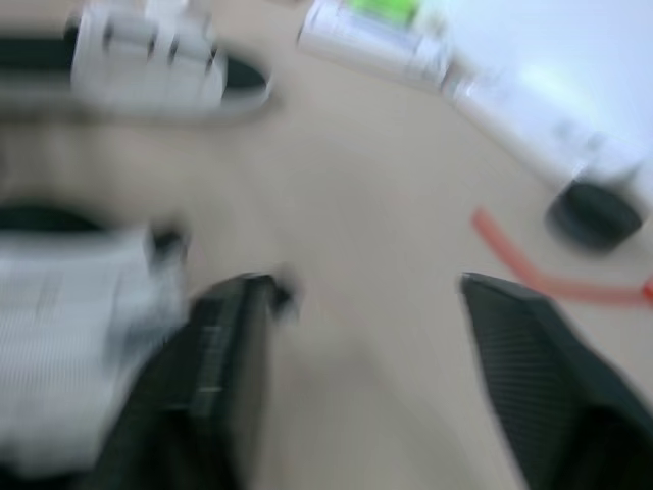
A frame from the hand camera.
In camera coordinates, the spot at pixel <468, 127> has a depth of 444 mm.
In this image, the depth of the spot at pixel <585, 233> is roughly 317 mm.
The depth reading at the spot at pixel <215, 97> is 309 mm.
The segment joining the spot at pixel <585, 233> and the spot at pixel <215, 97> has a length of 312 mm.
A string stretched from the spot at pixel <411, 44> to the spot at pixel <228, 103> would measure 293 mm.
